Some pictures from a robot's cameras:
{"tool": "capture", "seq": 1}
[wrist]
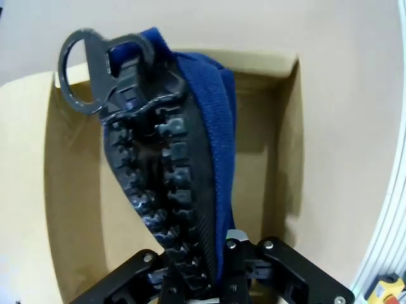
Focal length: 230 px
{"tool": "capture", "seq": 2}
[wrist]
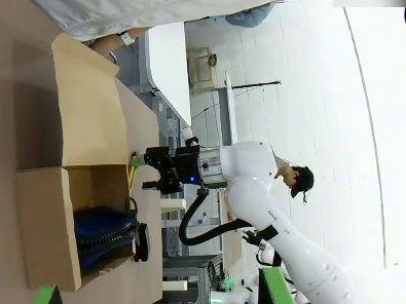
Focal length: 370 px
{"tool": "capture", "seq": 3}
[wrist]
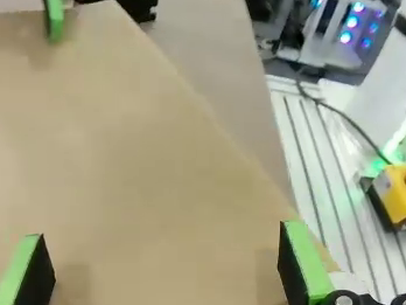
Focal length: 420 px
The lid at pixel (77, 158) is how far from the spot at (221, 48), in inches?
roughly 12.9 inches
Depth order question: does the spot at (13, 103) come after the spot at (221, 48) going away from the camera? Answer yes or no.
no
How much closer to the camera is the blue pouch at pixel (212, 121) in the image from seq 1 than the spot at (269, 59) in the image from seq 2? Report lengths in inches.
185.6 inches
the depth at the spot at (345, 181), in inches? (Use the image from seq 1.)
roughly 8.7 inches
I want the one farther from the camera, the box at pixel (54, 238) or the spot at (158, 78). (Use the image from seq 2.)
the spot at (158, 78)
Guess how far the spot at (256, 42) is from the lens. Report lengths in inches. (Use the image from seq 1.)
roughly 8.0 inches
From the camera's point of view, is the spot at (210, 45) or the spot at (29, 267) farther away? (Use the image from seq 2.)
the spot at (210, 45)
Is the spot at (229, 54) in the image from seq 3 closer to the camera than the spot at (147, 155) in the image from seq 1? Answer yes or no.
no
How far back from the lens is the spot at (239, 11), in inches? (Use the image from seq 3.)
roughly 22.8 inches
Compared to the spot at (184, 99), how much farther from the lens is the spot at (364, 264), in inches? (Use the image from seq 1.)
roughly 12.1 inches
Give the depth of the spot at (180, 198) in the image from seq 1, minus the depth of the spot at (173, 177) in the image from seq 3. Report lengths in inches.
-4.9 inches
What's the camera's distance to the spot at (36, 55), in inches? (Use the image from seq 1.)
roughly 9.0 inches
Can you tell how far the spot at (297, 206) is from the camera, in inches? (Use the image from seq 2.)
roughly 173.9 inches
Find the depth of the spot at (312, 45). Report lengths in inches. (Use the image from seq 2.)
roughly 183.4 inches
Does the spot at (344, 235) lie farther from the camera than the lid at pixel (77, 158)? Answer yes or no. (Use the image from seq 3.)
yes
